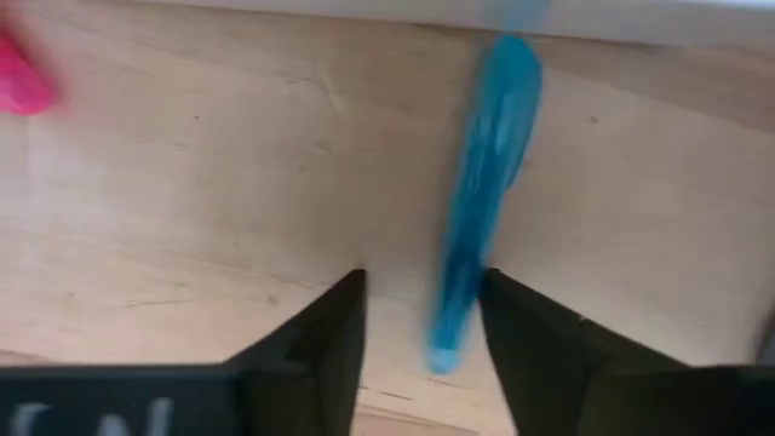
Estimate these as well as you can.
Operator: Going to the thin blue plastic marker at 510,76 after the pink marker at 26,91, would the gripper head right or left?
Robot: right
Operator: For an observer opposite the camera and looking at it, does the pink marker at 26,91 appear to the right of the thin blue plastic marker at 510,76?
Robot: yes
